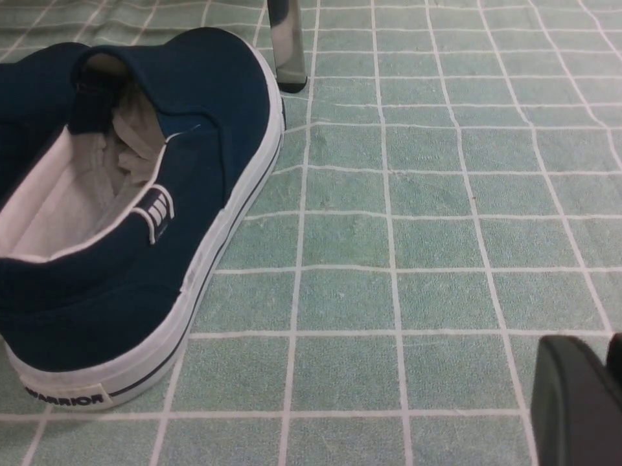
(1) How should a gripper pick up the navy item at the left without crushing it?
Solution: Gently pinch the edge of its opening.
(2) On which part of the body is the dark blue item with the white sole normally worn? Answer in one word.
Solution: Feet
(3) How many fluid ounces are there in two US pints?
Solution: There are 32 US fluid ounces in two US pints.
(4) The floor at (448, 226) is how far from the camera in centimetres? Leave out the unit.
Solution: 33.6
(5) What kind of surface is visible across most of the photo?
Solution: It is a green surface with a grid of pale lines, like a tiled floor.
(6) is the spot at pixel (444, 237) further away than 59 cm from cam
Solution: No.
